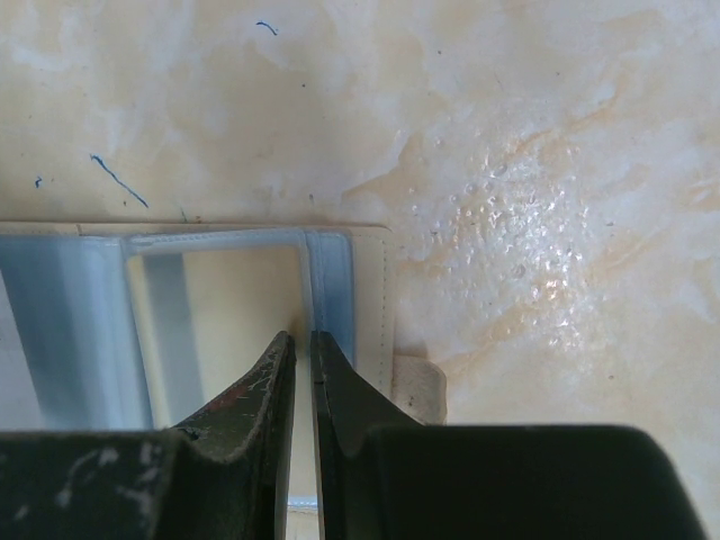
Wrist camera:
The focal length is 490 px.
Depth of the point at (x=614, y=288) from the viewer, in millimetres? 148 millimetres.
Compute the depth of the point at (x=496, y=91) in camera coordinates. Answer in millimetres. Approximately 138 millimetres.
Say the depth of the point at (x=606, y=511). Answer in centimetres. It's 3.2 centimetres away.
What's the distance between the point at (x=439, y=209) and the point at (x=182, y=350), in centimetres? It's about 9.3 centimetres.
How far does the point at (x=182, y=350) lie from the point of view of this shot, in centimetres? 15.6 centimetres, roughly.
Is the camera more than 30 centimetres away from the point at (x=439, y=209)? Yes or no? no
